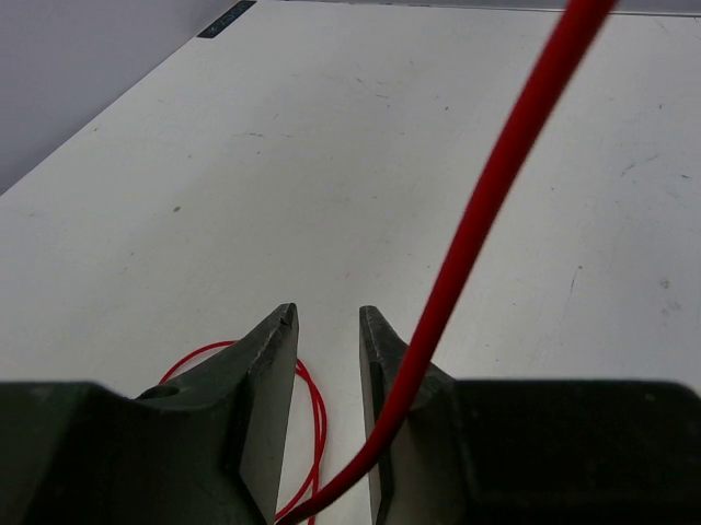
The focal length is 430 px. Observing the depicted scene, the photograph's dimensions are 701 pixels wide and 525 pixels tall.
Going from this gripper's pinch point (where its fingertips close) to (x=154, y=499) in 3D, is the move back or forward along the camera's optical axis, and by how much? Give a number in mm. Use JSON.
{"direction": "back", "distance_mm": 98}

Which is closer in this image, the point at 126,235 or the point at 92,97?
the point at 126,235

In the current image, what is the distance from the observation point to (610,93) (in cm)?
37.5

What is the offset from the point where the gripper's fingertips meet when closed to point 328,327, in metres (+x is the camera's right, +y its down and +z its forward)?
(-0.004, 0.024, 0.142)

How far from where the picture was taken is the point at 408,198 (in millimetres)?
347

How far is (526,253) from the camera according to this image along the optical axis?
0.30 meters

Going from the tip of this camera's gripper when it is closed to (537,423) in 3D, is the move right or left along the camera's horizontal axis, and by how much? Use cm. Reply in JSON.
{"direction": "right", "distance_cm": 2.0}

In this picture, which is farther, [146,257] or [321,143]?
[321,143]

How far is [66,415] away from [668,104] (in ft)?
1.51

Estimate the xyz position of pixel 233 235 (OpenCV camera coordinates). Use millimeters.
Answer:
(-90, -26, 359)

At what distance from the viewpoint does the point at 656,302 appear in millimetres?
259

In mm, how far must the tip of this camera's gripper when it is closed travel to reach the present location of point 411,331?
140

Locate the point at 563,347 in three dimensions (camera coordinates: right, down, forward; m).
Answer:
(0.131, 0.048, 0.253)

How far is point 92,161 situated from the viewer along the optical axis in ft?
1.52

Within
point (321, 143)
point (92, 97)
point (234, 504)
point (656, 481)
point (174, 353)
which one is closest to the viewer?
point (656, 481)

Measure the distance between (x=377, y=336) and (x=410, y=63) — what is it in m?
0.43

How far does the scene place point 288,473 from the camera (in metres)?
0.24

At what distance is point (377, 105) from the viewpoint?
1.405ft

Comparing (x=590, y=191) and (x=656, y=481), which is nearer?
(x=656, y=481)

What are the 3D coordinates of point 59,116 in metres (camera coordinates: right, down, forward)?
(-0.326, -0.174, 0.491)

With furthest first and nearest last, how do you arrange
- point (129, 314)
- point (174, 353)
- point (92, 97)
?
point (92, 97), point (129, 314), point (174, 353)

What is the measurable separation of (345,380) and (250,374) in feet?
0.62

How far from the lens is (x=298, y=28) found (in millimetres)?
558

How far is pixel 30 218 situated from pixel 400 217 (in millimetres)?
367

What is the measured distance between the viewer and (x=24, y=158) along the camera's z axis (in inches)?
18.64

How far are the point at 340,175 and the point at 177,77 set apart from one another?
305 mm

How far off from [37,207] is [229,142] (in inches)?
8.06
